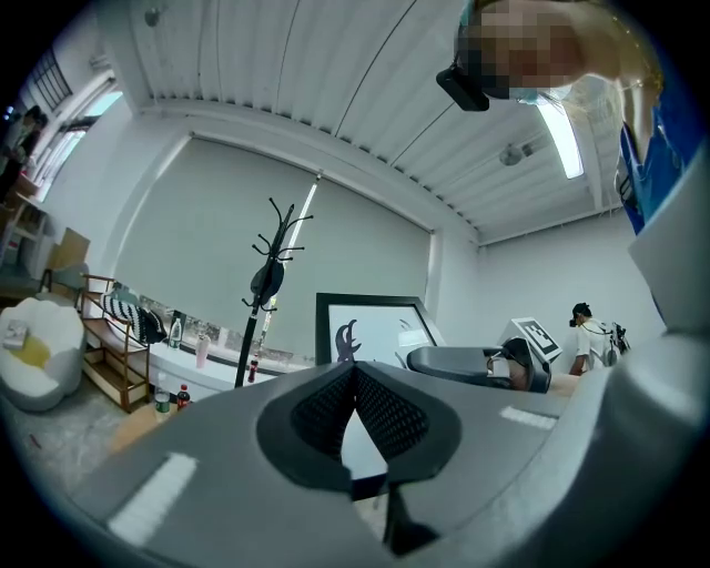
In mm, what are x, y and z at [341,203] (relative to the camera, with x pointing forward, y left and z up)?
(1386, 129, 678)

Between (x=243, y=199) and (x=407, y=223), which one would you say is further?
(x=407, y=223)

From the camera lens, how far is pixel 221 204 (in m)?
1.007

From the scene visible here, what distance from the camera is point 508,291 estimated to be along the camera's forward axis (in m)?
1.786

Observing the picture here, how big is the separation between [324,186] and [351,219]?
372 mm

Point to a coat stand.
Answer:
(271, 288)

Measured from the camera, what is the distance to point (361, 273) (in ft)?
4.596

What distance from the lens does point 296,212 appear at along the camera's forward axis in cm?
123.8

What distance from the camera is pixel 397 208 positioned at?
1.618 meters

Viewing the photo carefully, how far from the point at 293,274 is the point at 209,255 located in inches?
25.17

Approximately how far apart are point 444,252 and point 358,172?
49.72 inches

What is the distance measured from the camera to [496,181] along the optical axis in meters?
1.433

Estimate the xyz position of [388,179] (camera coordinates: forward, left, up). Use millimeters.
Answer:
(1586, -346, 1071)

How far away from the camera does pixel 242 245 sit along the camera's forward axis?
41.75 inches

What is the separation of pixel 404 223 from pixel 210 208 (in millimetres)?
1730

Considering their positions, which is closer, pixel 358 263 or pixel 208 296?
pixel 208 296

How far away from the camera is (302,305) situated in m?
1.196

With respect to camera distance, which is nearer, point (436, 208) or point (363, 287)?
point (363, 287)
